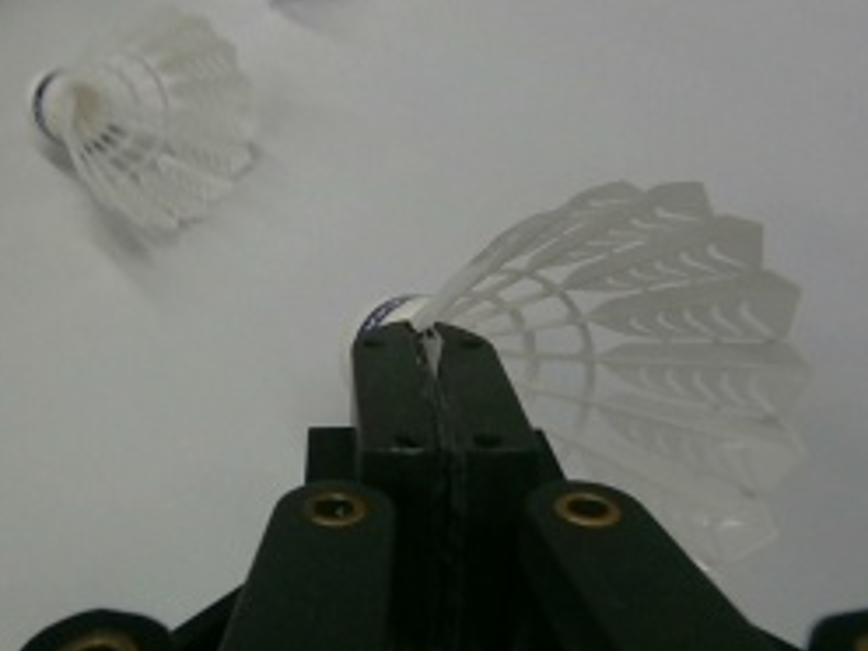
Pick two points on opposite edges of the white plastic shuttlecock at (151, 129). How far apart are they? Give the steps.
Real size ≈ 6.6 cm
Edge pixels: (76, 171), (245, 79)
Size in pixels = √((245 − 76)² + (171 − 79)²) = 192 px
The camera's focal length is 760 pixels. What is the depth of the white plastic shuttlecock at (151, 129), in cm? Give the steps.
Distance from the camera = focal length × real size / size in pixels = 760 × 6.6 / 192 = 26.1 cm
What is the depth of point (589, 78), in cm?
24.5
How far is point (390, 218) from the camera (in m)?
0.226
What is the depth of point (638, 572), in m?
0.063
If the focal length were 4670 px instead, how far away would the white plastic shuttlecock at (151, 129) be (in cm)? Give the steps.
Distance from the camera = focal length × real size / size in pixels = 4670 × 6.6 / 192 = 160.5 cm
